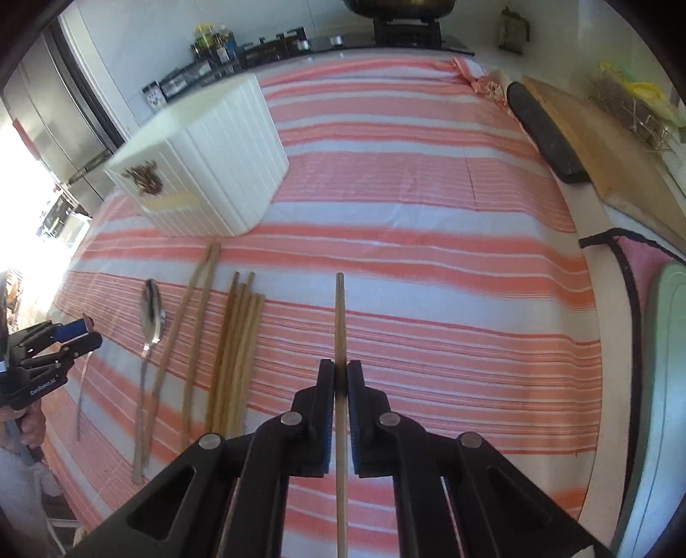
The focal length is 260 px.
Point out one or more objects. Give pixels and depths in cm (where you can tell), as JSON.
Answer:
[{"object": "wooden cutting board", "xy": [608, 142]}, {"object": "single wooden chopstick", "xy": [340, 313]}, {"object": "black strip", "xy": [545, 128]}, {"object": "cream utensil holder", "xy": [206, 163], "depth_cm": 16.3}, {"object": "green board", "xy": [669, 365]}]

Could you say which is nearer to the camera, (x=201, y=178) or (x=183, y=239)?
(x=201, y=178)

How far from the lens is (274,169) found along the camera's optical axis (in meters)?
0.244

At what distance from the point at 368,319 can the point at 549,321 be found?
13.4cm

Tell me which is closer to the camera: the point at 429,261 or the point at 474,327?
the point at 474,327

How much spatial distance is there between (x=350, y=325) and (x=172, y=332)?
0.161 m

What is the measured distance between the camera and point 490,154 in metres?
0.228

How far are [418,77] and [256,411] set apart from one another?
1.859 feet

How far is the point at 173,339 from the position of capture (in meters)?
0.200

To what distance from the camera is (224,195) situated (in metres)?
0.195

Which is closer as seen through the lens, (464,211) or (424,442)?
(424,442)

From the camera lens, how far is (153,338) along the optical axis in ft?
0.666

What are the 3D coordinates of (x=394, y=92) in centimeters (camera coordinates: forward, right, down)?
(33.8, 9.4, -34.2)

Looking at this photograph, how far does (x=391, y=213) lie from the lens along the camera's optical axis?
0.703 ft

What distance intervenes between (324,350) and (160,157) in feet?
0.636

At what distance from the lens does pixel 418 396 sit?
15.0 centimetres

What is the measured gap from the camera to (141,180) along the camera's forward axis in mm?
171

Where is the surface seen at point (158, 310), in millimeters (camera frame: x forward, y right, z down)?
(205, -168, 13)
